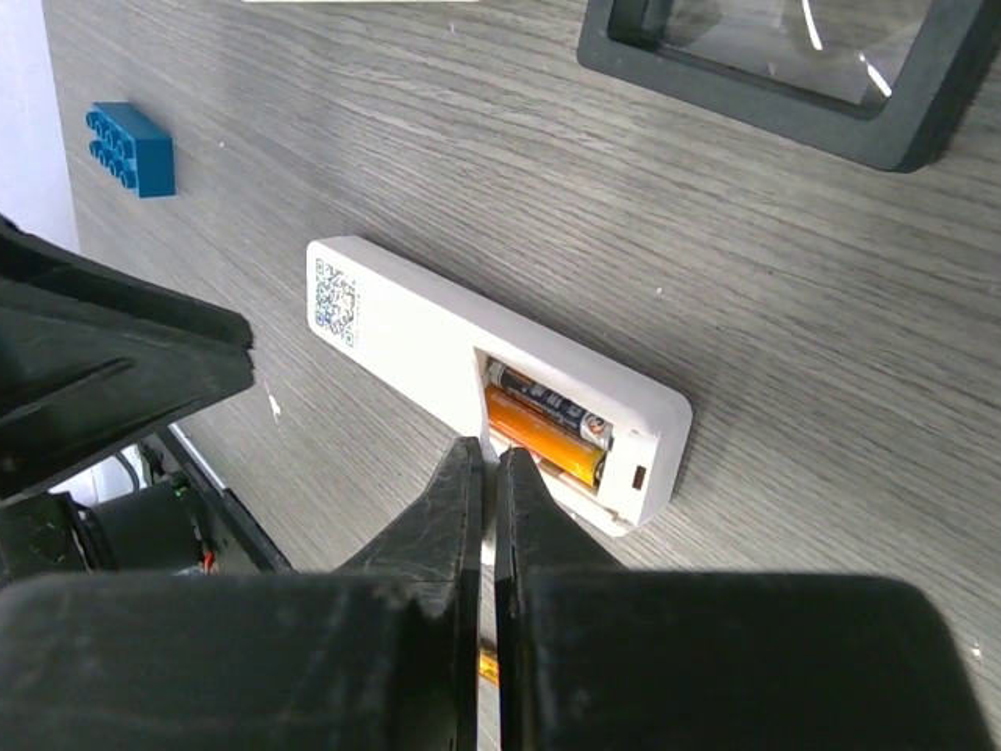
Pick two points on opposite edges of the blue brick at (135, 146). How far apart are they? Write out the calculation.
True size: about 3.6 cm
Edge pixels: (113, 176), (153, 124)
Size in the image = sqrt((153 - 113)^2 + (176 - 124)^2) = 66 px
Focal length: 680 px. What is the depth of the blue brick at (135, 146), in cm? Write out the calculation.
Distance = focal length * true size / size in the image = 680 * 3.6 / 66 = 37.1 cm
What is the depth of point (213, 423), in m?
0.42
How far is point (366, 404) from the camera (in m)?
0.28
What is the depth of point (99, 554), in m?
0.40
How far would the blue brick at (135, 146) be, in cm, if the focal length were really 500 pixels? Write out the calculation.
Distance = focal length * true size / size in the image = 500 * 3.6 / 66 = 27.3 cm
